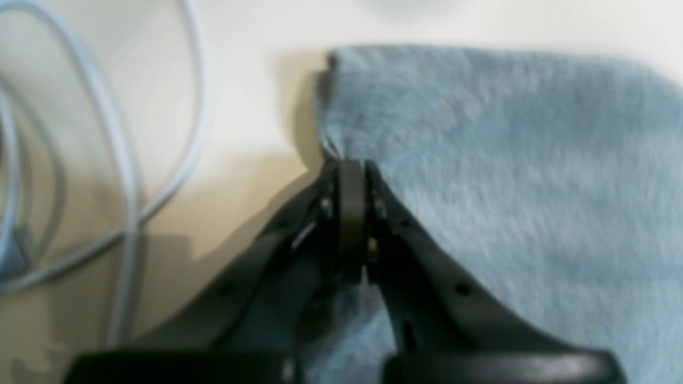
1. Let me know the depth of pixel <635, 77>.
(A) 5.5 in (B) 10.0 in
(A) 5.5 in
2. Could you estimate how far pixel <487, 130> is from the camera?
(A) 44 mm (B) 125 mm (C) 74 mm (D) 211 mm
(B) 125 mm
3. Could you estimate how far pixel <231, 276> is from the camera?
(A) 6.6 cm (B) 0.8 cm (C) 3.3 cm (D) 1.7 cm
(A) 6.6 cm
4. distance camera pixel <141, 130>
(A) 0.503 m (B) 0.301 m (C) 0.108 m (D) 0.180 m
(C) 0.108 m
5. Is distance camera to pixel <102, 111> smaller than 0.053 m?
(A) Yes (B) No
(B) No
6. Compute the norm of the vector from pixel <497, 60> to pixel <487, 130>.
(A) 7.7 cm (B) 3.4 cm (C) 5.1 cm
(B) 3.4 cm
